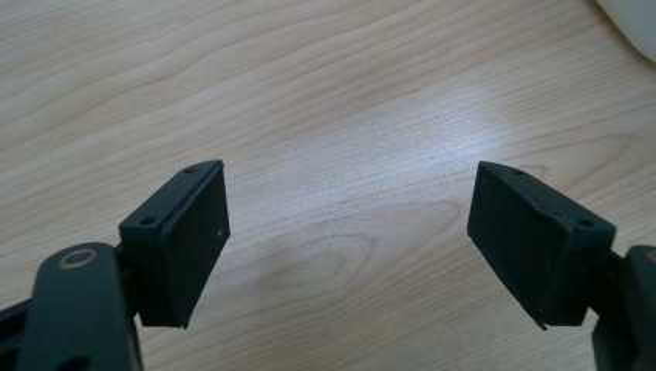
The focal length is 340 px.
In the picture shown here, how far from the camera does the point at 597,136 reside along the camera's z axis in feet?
0.470

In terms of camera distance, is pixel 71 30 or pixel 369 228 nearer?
pixel 369 228

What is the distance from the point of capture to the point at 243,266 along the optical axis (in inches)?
5.26

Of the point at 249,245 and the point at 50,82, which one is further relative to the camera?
the point at 50,82

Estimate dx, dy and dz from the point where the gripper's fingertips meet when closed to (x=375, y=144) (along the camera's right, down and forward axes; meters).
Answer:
(0.016, -0.014, 0.040)

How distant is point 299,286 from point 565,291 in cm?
8.7

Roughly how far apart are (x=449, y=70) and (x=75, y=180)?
0.180 m

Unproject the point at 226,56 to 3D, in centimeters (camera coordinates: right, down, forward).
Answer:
(-5.1, -6.5, 16.9)

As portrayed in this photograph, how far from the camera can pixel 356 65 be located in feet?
0.533

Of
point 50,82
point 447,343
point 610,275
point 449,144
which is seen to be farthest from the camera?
point 50,82

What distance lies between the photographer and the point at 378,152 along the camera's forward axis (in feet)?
0.482

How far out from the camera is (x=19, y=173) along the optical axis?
15.3 centimetres

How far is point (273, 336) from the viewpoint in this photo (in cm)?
12.4

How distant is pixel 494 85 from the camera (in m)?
0.155

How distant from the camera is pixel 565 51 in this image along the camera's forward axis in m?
0.159

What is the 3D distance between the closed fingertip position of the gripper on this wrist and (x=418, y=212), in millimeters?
46

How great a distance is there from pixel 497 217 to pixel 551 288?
0.024 m

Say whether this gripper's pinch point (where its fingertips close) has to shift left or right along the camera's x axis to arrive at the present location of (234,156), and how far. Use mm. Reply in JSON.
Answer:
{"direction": "left", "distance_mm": 47}

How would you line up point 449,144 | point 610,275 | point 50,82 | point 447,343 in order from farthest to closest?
point 50,82
point 449,144
point 447,343
point 610,275

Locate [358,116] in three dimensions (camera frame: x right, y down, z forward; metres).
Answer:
(0.014, -0.032, 0.153)

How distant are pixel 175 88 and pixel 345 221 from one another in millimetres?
106

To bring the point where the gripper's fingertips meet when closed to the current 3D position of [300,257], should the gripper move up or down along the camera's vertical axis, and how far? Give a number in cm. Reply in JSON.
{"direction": "down", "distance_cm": 3.3}

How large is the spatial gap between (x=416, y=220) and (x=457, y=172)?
0.028m

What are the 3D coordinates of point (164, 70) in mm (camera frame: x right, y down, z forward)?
(-82, -58, 168)

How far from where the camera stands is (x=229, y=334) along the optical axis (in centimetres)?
12.5

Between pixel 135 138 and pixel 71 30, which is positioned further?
pixel 71 30

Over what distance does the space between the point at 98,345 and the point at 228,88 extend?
0.441ft
